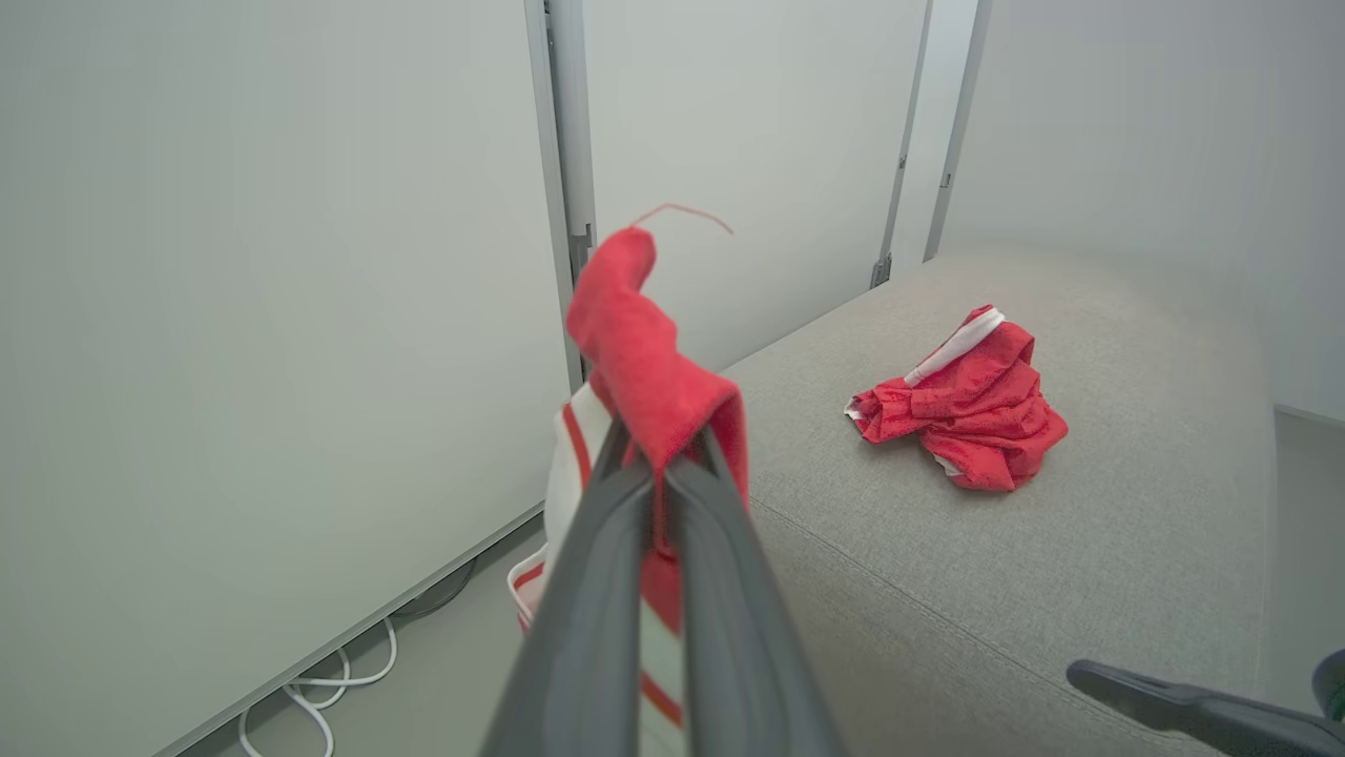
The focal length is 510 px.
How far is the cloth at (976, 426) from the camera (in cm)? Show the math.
True span ≈ 13.1 cm
Edges: (927, 358), (1019, 485)
Span in the image = √((1019 − 927)² + (485 − 358)²) = 157 px
Depth = focal length × true span ÷ span in the image = 510 × 13.1 ÷ 157 = 42.6 cm
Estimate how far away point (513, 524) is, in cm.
80.0
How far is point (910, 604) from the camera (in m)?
0.378
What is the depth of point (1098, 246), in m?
1.167
